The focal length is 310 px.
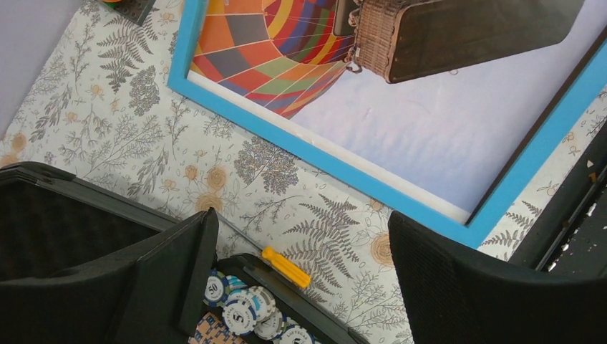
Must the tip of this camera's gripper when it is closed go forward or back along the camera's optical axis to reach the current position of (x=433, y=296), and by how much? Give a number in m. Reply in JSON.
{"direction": "back", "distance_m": 0.054}

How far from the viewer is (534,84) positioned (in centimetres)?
34.6

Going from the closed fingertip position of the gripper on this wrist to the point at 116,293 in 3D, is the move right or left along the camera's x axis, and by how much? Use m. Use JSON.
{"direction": "left", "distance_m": 0.041}

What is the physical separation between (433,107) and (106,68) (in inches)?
18.59

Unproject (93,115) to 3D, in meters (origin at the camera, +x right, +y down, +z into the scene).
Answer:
(-0.321, -0.091, 0.462)

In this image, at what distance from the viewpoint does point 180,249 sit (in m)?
0.105

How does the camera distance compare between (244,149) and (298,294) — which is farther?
(244,149)

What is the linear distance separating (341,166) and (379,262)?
124 millimetres

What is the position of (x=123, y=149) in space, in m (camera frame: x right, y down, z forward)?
(-0.266, -0.038, 0.448)

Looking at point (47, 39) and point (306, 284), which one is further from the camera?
point (47, 39)

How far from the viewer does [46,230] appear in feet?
0.939

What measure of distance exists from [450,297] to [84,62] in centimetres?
58.3

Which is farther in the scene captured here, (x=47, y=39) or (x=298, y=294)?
(x=47, y=39)

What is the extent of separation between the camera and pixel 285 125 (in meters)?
0.400

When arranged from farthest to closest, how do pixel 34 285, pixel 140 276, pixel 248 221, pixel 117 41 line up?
pixel 117 41 → pixel 248 221 → pixel 140 276 → pixel 34 285

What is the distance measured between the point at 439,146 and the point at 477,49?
0.120 meters

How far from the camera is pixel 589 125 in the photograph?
1.092 feet

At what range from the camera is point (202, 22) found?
42.3 centimetres

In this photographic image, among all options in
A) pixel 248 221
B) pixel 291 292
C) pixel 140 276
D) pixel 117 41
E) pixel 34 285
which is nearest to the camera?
pixel 34 285

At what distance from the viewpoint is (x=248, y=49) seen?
0.413m

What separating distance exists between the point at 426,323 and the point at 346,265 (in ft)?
0.921

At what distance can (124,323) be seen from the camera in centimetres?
7.4

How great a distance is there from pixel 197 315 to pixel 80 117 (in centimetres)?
47.8

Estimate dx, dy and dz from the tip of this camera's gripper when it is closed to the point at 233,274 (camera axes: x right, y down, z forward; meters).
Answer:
(-0.079, 0.094, 0.200)

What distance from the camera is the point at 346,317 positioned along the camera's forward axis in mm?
371

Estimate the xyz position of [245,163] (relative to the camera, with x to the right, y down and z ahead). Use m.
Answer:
(-0.078, -0.015, 0.408)

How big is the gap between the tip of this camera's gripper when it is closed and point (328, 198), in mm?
237
